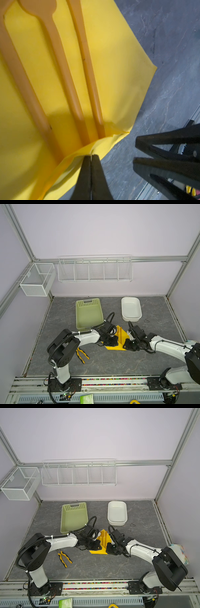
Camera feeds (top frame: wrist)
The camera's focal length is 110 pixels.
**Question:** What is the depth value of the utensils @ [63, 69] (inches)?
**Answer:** 3.2 in.

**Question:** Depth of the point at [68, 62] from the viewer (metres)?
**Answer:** 0.086 m.

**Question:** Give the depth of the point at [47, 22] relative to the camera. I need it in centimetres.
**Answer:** 6.9 cm.

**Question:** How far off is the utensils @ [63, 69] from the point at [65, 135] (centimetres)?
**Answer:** 5.3 cm.

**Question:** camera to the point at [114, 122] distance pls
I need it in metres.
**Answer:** 0.137 m.

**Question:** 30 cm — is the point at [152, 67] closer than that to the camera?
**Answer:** Yep.

